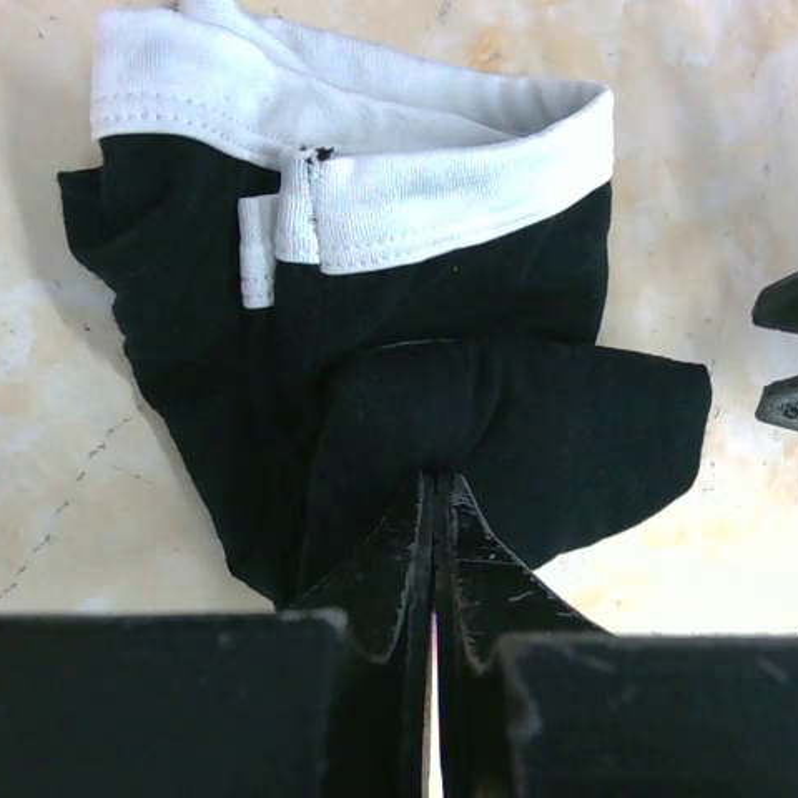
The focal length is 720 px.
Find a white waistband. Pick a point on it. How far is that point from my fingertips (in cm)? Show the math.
Where the fingertips would meet: pixel (434, 492), depth ≈ 14.9 cm
White waistband: pixel (472, 150), depth ≈ 12.7 cm
Ahead = object depth - fingertip depth = 12.7 - 14.9 = -2.2 cm
Right of the fingertips ≈ 0.7 cm
Down from the fingertips ≈ -6.3 cm
Straight-line distance = √(ahead² + right² + down²) = √((-2.2)² + 0.7² + (-6.3)²) = 6.7 cm
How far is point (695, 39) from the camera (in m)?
0.205
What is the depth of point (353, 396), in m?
0.132
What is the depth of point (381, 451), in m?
0.134
